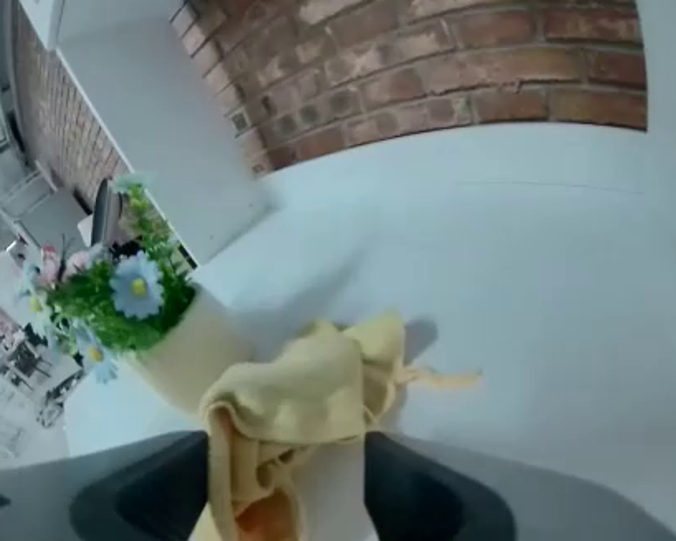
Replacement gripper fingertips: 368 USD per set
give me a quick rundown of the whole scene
A gripper with dark fingertips is at a crumpled yellow cloth on a white surface. Next to the cloth is a cream pot with green leaves and daisy-like flowers. There's brickwork behind, and a cluttered room is visible off to the left.

What distance is the surface at 222,182 from the camera at? Use meters.
It's 0.490 meters away.

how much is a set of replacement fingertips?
368 USD

The pot at 180,356 from the surface at 299,108, distance? Use meters.
Roughly 0.528 meters in a straight line.

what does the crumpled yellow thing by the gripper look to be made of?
soft fabric

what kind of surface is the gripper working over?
It's a smooth, plain white surface.

What's the range from the camera to the pot at 180,356? Use meters.
I'd say 0.153 meters.

